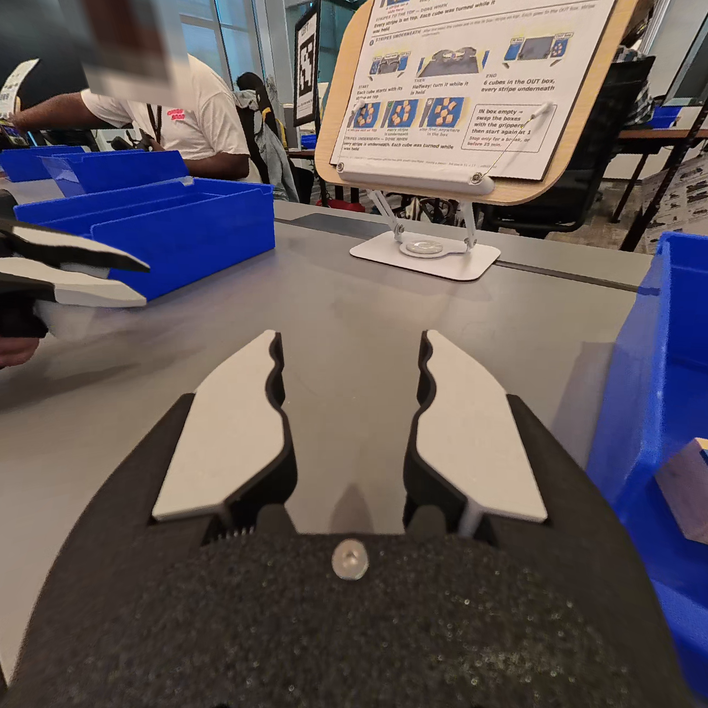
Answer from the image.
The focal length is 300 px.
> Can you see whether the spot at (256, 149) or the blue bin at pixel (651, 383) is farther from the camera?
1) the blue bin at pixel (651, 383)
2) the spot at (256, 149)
2)
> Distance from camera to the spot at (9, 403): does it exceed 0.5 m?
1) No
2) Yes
1)
